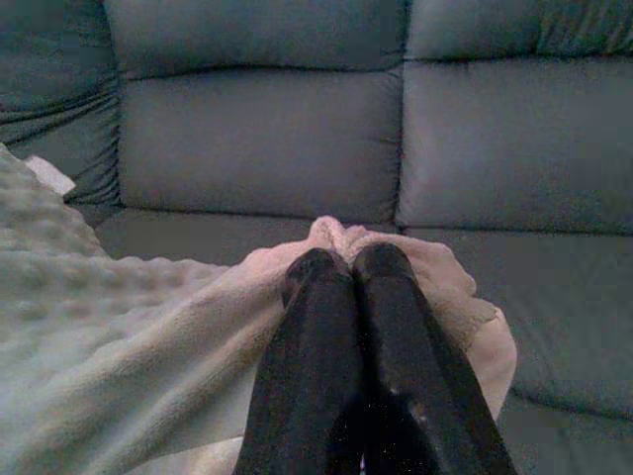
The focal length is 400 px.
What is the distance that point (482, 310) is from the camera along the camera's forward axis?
0.332 ft

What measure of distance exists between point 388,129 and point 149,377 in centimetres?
67.4

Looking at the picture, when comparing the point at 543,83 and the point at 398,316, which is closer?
the point at 398,316

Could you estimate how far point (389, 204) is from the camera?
0.73 m

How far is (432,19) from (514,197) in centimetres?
31.8

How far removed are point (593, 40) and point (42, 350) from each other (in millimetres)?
795

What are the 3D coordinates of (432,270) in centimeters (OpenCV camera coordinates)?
(3.2, 1.0, 11.3)

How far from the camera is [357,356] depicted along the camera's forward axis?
62 millimetres

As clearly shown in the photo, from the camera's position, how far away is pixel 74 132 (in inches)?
31.07

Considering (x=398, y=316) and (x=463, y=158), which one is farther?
(x=463, y=158)

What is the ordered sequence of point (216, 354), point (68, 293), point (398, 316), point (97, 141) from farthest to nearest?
point (97, 141) > point (68, 293) > point (216, 354) > point (398, 316)

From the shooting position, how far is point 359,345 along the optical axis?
65mm

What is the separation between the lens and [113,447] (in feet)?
0.28

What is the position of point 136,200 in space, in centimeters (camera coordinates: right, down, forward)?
(-35.8, -6.5, 79.9)

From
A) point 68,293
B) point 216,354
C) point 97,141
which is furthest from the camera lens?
point 97,141

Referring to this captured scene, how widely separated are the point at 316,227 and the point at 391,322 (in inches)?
2.39

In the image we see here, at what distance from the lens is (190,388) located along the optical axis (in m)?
0.09

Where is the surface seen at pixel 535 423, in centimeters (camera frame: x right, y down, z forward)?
(21.0, 18.3, 39.1)

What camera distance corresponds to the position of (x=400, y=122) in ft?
2.32

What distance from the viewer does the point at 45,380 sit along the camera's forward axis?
3.71 inches

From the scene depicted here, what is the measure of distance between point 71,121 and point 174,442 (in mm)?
875

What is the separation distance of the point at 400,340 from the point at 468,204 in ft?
2.21
